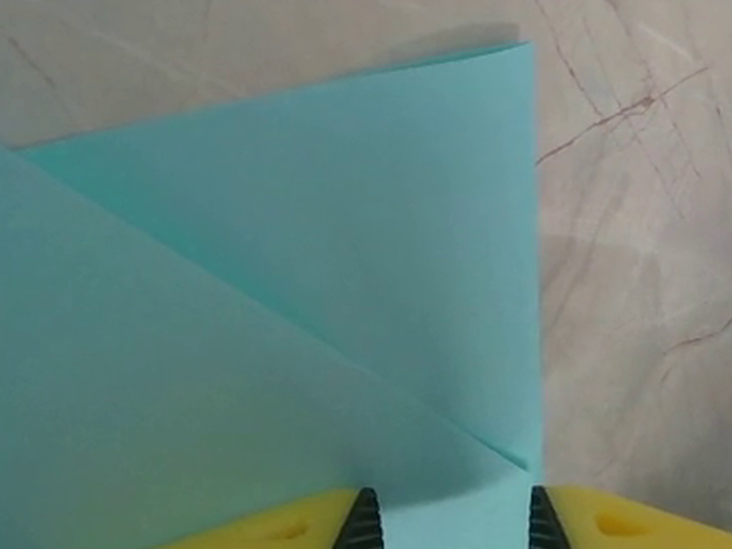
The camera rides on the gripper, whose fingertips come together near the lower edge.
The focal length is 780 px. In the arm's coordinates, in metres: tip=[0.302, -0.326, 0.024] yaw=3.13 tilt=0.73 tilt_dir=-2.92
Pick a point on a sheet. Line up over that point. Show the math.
Sheet: at (275, 287)
Where the gripper would land: (414, 500)
Gap right in the picture: about -0.016 m
Gap up in the picture: about 0.033 m
Picture right, in the arm's axes = (cos(yaw), sin(yaw)) = (cos(3.13), sin(3.13)) = (-1.000, 0.012)
Picture up, in the arm's axes = (-sin(yaw), cos(yaw)) = (-0.012, -1.000)
Move = gap right * picture right + gap up * picture up = -0.016 * (-1.000, 0.012) + 0.033 * (-0.012, -1.000) = (0.016, -0.033) m
Goal = tip + move = (0.302, -0.326) + (0.016, -0.033) = (0.318, -0.359) m
Distance to move = sqrt(0.016^2 + (-0.033)^2) = 0.037 m
Lined up to begin with (within 0.02 m)? 0.037 >= 0.02, so no
